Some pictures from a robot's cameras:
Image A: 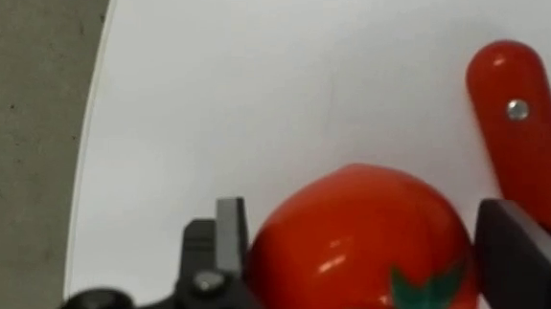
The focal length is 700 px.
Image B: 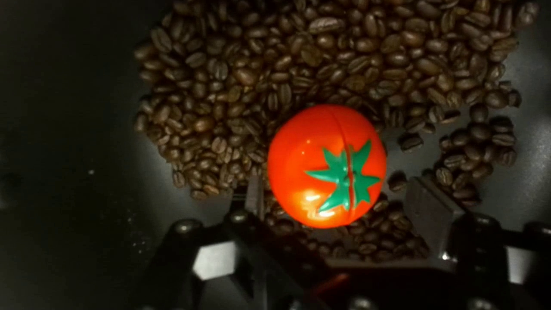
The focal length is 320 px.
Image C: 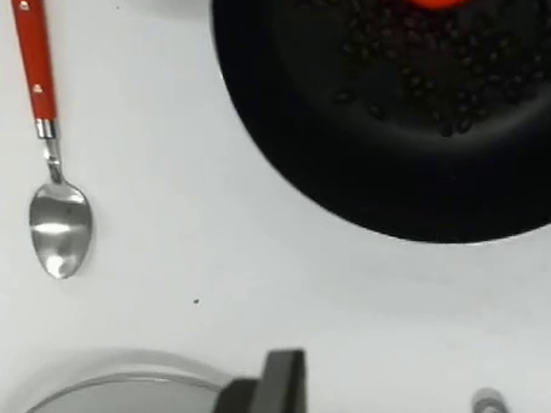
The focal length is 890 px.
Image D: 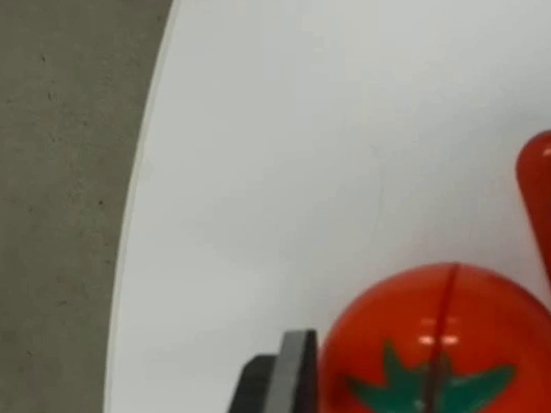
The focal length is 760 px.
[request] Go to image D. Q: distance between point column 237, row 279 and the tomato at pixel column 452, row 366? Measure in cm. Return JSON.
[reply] {"result_cm": 8.0}
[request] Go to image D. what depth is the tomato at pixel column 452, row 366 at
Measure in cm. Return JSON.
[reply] {"result_cm": 15.6}
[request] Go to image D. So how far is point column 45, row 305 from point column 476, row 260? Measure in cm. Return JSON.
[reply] {"result_cm": 98.5}
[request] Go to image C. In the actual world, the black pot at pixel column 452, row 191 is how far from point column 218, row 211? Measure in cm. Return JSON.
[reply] {"result_cm": 16.6}
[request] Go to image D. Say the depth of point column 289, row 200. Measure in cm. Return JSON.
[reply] {"result_cm": 21.0}
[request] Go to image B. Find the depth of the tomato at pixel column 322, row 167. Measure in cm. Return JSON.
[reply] {"result_cm": 13.4}
